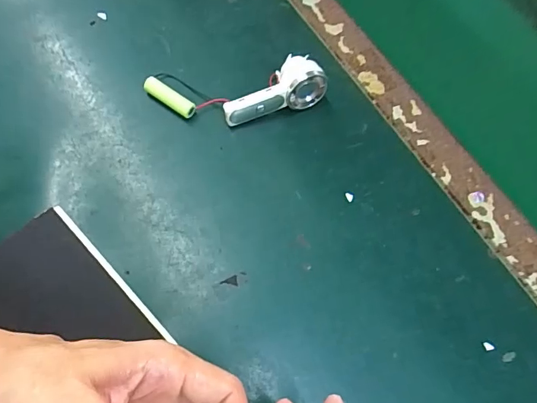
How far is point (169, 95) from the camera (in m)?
0.402
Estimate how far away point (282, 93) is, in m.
0.379
